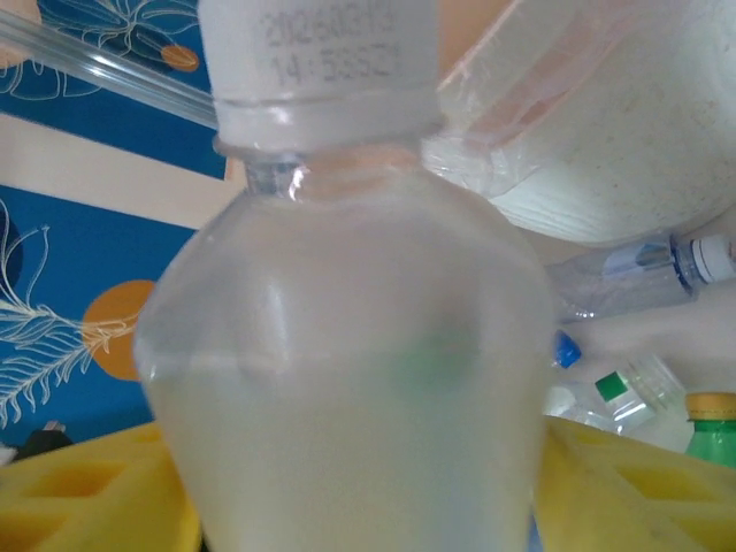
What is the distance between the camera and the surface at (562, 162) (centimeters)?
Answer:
Somewhere near 20.6 centimeters.
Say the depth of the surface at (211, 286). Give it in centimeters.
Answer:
The camera is 6.8 centimeters from the surface at (211, 286).
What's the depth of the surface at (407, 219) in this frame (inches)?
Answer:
2.8 inches from the camera.
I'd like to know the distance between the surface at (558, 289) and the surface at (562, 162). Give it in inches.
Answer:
That's roughly 8.4 inches.
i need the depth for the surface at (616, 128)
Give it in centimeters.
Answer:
The surface at (616, 128) sits about 20.5 centimeters away.
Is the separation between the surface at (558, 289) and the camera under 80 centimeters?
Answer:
yes
